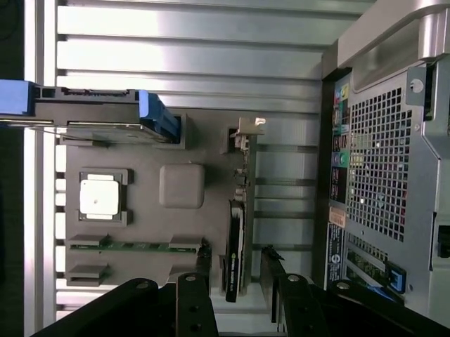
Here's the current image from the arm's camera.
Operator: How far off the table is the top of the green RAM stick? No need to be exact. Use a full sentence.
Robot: Measured up from the table, the highest point of the green RAM stick is at 3 centimeters.
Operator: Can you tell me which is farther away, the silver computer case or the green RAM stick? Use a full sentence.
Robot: Of the silver computer case and the green RAM stick, the more distant from the viewpoint is the green RAM stick.
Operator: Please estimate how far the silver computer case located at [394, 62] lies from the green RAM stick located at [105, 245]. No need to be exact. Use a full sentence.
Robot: As the crow flies, the silver computer case located at [394, 62] to the green RAM stick located at [105, 245] is 33 centimeters.
